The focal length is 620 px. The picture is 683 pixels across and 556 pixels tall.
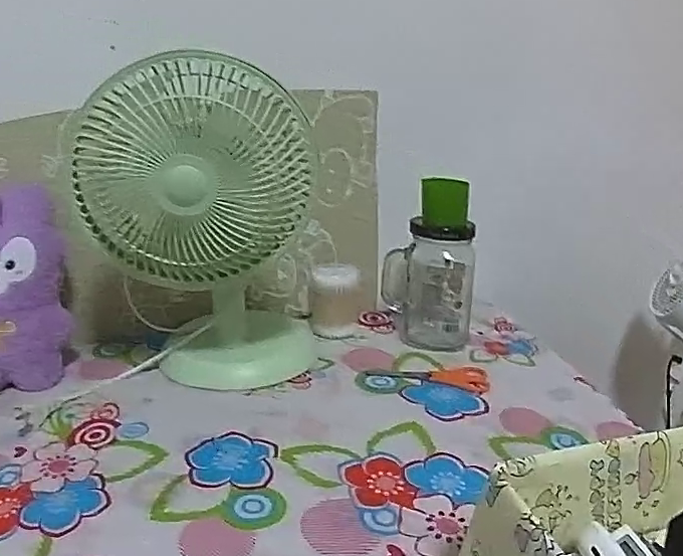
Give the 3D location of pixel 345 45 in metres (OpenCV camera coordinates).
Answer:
(0.013, -0.279, 0.703)

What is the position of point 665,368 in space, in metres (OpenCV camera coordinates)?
(0.588, 0.122, 1.004)

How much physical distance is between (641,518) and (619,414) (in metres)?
0.224

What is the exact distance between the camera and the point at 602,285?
2.975 ft

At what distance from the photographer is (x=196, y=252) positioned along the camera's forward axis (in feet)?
1.690

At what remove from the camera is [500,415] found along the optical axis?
551 mm

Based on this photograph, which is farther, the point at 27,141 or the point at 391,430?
the point at 27,141

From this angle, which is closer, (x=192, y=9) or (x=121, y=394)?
(x=121, y=394)

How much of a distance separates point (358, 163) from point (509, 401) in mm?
336

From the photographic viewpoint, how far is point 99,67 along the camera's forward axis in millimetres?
629

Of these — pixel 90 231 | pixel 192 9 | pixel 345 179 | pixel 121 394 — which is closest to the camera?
pixel 90 231

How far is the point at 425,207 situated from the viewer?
0.659 m

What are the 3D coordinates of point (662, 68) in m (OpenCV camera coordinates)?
(0.496, -0.354, 0.833)

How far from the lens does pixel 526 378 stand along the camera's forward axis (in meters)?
0.628

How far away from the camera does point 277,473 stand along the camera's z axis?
45.9 centimetres

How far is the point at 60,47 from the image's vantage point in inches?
23.92

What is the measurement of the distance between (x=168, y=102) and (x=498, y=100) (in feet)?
1.523

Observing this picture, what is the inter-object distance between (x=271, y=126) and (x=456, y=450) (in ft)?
0.994

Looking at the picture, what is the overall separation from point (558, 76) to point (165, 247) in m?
0.589

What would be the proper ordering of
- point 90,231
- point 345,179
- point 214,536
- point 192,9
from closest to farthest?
point 214,536 < point 90,231 < point 192,9 < point 345,179

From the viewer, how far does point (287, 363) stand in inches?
24.44

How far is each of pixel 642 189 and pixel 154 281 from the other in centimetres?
73.4

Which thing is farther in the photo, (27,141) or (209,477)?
(27,141)
